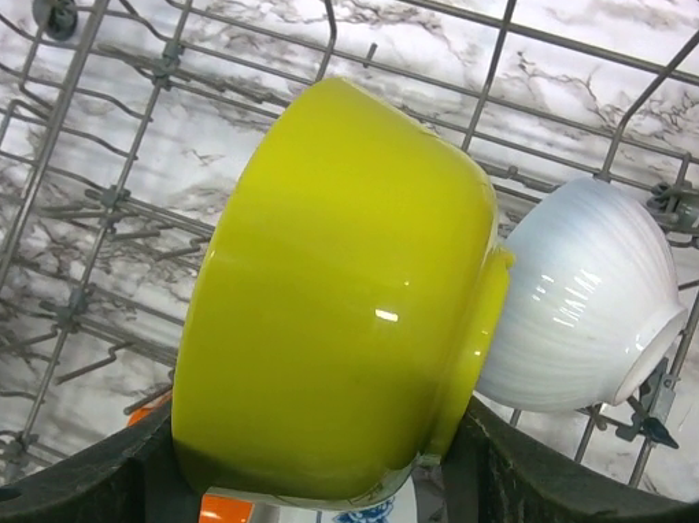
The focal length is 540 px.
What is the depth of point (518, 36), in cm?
39.1
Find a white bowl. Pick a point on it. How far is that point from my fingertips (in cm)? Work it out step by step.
Where the fingertips would meet: pixel (331, 393), depth ≈ 14.9 cm
White bowl: pixel (592, 312), depth ≈ 21.6 cm
Forward = object depth − fingertip depth = 21.6 − 14.9 = 6.7 cm
Right of the fingertips ≈ 10.3 cm
Down from the fingertips ≈ -2.4 cm
Total distance = √(forward² + right² + down²) = √(6.7² + 10.3² + (-2.4)²) = 12.5 cm
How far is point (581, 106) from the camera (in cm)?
38.2
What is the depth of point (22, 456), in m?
0.406
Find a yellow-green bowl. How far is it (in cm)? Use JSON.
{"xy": [350, 295], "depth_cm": 9.4}
